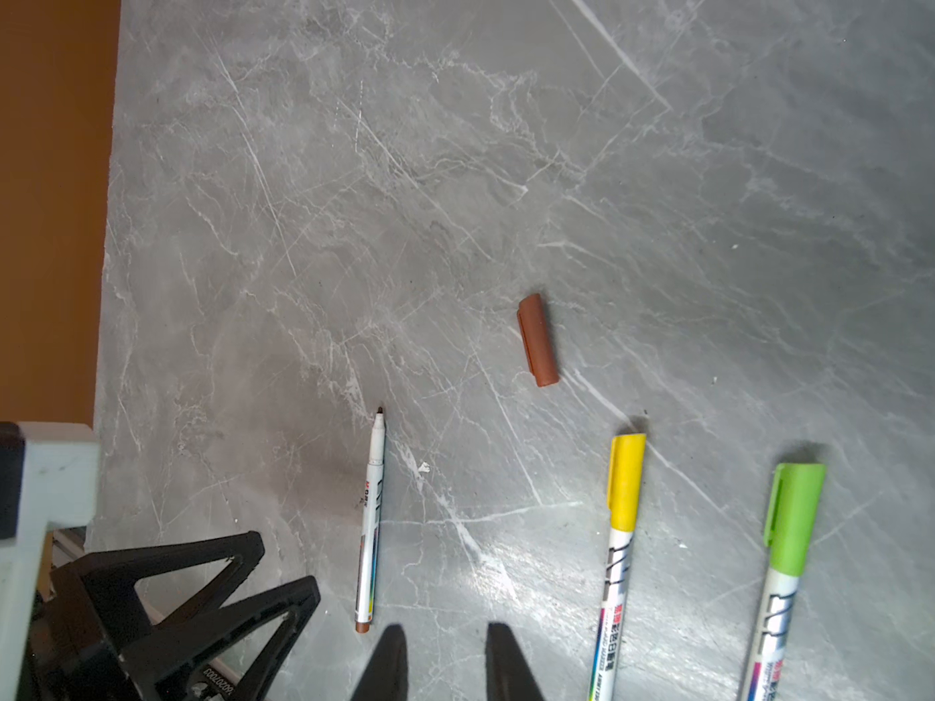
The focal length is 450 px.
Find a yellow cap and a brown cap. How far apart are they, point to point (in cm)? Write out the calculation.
Yellow cap: pixel (628, 445), depth ≈ 19.9 cm
Brown cap: pixel (543, 366), depth ≈ 21.8 cm
Difference across the image ≈ 4.7 cm
Depth difference = 21.8 - 19.9 = 1.9 cm
Straight-line distance = √(difference across the image² + depth difference²) = √(4.7² + 1.9²) = 5.1 cm
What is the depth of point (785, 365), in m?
0.180
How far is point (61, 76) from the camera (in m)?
0.439
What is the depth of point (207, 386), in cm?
36.5
